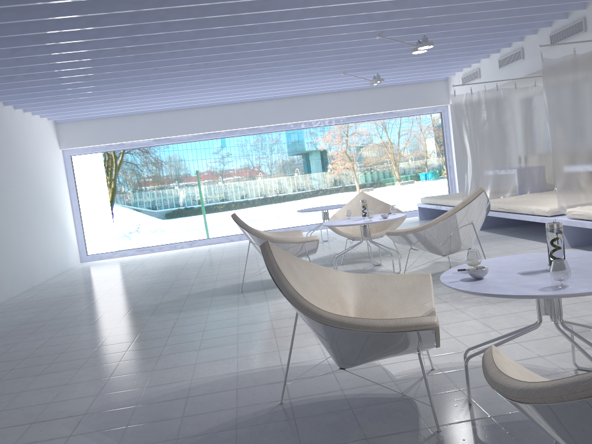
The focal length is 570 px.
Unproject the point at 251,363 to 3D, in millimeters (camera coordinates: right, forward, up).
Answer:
(-252, 3240, -812)

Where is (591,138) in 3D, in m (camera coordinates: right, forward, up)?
(2.90, 5.50, 0.82)

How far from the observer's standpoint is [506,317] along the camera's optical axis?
3.47m

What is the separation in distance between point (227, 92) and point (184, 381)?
660 centimetres

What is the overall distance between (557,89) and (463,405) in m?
4.14

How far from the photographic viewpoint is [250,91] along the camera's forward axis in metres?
9.03

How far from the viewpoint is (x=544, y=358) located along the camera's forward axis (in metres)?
2.73

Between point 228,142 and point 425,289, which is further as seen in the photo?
point 228,142

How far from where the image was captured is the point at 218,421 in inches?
98.5

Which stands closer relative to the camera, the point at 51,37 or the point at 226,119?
the point at 51,37

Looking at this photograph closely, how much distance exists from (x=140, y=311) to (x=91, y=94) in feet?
12.8

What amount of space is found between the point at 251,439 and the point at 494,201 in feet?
18.6

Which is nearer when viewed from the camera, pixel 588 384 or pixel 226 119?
pixel 588 384

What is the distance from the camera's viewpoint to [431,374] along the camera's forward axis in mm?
2714

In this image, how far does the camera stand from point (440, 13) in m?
5.72

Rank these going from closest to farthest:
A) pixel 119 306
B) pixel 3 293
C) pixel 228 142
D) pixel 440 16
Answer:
pixel 119 306
pixel 440 16
pixel 3 293
pixel 228 142

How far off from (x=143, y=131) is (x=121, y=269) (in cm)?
278

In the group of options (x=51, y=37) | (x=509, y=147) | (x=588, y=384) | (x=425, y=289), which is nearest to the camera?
(x=588, y=384)

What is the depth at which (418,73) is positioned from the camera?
9.63m

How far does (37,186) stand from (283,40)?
4564mm

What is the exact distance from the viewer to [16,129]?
802 cm

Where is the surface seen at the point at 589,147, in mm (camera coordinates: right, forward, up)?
(2877, 5497, 725)

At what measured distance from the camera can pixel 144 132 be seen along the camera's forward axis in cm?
996
